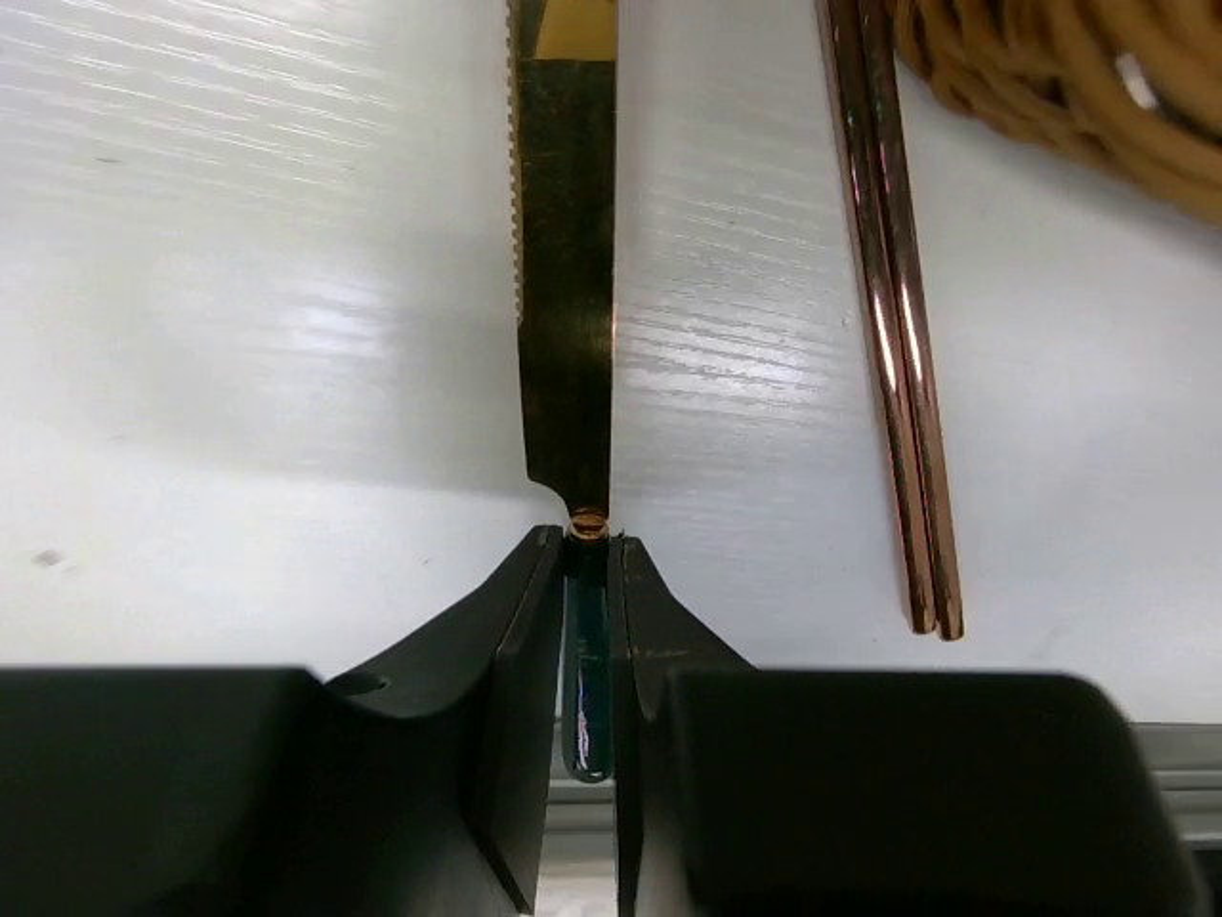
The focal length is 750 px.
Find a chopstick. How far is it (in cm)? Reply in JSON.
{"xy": [860, 62], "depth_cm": 11.7}
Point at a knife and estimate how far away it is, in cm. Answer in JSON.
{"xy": [562, 39], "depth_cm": 9.8}
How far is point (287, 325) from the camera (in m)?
0.130
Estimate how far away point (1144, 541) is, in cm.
19.5
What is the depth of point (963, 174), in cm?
13.3
